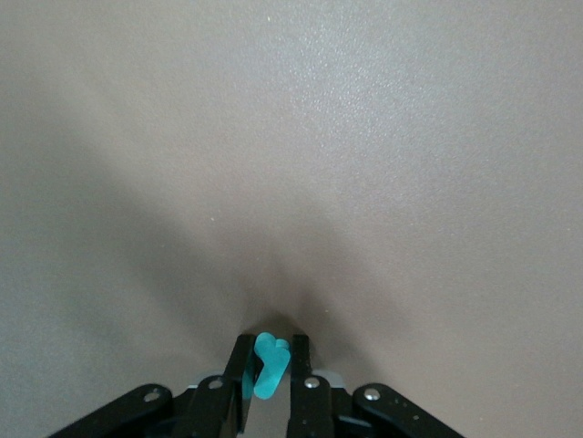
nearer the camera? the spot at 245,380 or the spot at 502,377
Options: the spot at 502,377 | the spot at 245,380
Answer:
the spot at 245,380
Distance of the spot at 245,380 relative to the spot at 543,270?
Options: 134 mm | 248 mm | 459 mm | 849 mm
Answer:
134 mm
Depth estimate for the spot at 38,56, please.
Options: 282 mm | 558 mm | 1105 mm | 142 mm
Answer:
142 mm
